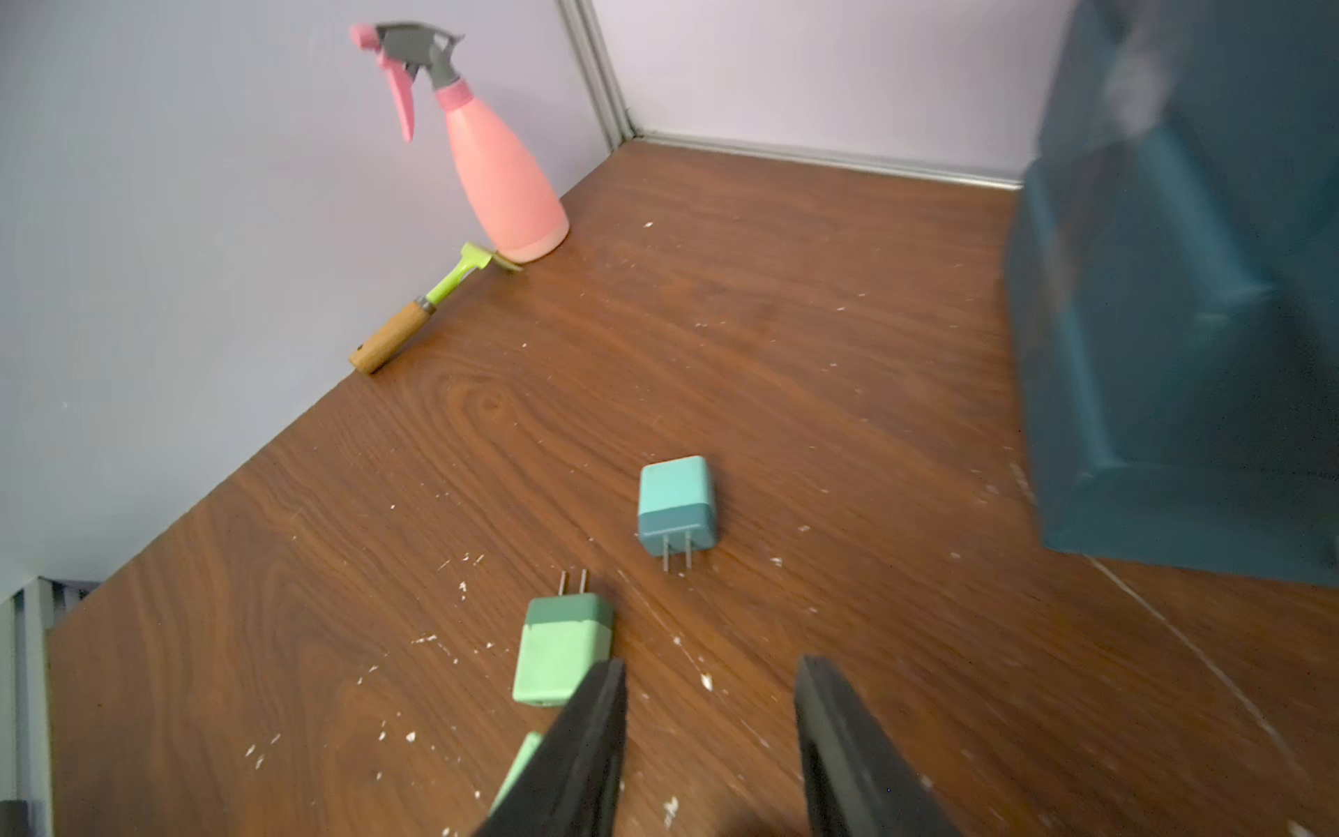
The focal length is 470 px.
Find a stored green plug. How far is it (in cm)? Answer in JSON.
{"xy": [569, 623], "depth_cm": 23.6}
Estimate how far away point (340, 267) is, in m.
0.468
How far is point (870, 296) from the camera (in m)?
0.355
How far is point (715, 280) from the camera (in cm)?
41.5
